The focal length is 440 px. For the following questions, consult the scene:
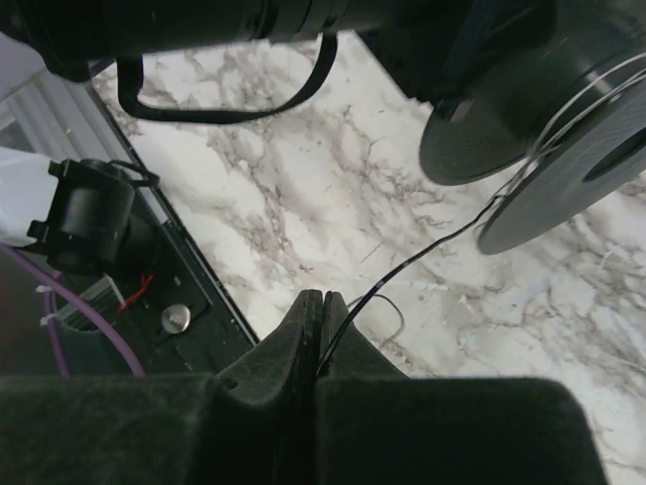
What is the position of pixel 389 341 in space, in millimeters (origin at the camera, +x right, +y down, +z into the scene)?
(62, 91, 404)

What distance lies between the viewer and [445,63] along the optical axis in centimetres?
13.8

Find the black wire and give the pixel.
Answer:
(392, 276)

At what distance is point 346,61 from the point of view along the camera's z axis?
49.7 cm

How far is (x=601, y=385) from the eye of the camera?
36.4cm

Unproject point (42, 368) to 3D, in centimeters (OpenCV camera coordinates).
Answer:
(-28.4, 12.8, 45.1)

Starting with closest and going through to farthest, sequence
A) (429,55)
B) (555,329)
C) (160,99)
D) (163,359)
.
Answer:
1. (429,55)
2. (555,329)
3. (163,359)
4. (160,99)

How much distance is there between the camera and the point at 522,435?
0.030 meters

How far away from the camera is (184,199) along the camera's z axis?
0.482 m

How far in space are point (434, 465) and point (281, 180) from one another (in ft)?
1.477

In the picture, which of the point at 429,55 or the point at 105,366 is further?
the point at 105,366

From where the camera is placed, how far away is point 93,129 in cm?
52.9

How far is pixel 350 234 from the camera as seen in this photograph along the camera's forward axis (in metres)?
0.439

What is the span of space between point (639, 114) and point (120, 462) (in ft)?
0.722

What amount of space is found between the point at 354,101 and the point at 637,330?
35.3 cm

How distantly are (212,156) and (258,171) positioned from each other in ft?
0.193

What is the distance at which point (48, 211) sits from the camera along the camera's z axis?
32.3cm

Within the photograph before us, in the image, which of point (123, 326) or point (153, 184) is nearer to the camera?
point (123, 326)
